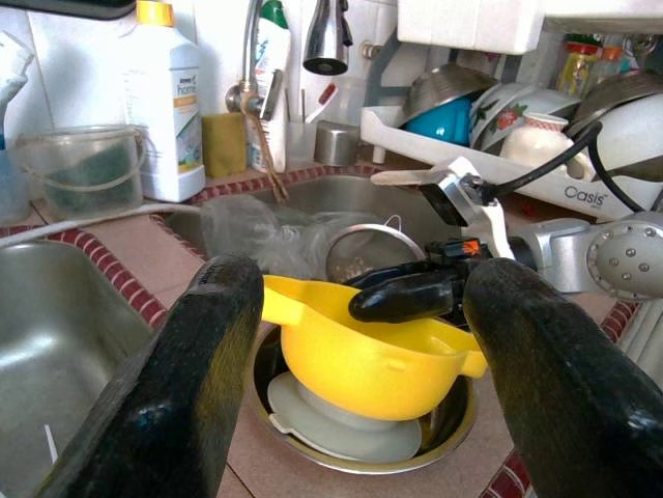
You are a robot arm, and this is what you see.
From where this photo was taken, how far away is the point at (451, 291)?
approximately 26.8 centimeters
How much is the distance from the point at (81, 392) to the point at (146, 218)?
approximately 20.3 centimeters
what depth is the point at (277, 185) at
approximately 66.7 centimeters
The point at (460, 264) is how far from the camera?
approximately 28.4 centimeters
